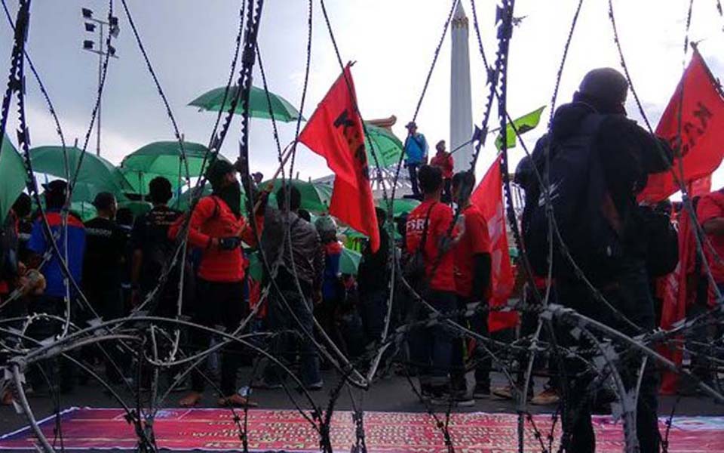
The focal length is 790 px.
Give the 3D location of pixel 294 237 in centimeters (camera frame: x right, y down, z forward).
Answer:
(-53, 9, 624)

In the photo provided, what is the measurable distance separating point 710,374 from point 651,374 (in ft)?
0.63

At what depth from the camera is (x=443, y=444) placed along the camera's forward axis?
13.8ft

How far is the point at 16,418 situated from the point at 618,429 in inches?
147

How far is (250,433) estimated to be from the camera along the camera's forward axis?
4422 millimetres

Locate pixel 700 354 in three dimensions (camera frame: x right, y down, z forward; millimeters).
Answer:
(865, 327, 2014)

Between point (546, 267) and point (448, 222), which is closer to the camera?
point (546, 267)

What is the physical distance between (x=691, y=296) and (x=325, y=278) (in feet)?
11.6

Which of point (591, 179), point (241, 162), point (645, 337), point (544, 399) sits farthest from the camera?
point (544, 399)

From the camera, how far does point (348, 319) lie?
871cm

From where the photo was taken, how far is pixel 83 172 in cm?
854

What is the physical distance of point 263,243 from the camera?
5.75 m

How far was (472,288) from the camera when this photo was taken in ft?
18.6

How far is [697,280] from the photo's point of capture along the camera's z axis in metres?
5.91

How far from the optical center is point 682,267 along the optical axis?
233 inches

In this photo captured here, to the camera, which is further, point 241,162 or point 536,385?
point 536,385

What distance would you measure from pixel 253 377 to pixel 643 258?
155 cm

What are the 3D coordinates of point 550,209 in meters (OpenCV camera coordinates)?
(0.60, -0.05, 2.48)

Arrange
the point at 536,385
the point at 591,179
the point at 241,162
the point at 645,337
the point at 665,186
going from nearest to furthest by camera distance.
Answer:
1. the point at 645,337
2. the point at 241,162
3. the point at 591,179
4. the point at 665,186
5. the point at 536,385

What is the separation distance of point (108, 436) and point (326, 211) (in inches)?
196

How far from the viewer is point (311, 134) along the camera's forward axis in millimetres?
4023

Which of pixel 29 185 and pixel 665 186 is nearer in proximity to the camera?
pixel 29 185

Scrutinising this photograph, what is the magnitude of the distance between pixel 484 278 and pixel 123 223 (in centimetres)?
383
